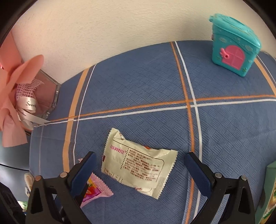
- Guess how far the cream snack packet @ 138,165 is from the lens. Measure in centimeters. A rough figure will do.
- ~11cm
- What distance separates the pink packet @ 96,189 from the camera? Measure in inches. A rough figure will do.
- ~4in
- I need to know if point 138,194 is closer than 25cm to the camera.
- Yes
